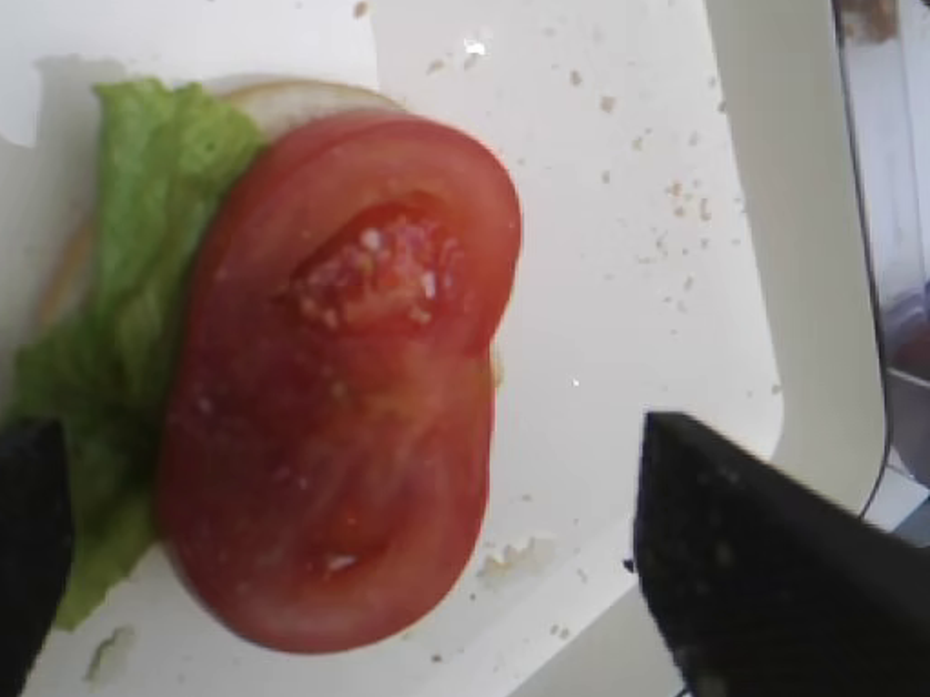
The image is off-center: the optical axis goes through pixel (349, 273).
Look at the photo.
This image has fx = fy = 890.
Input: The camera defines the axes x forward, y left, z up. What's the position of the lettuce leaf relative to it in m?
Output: (0.123, 0.024, 0.018)
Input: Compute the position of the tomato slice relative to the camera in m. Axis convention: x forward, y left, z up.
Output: (0.144, 0.004, -0.032)
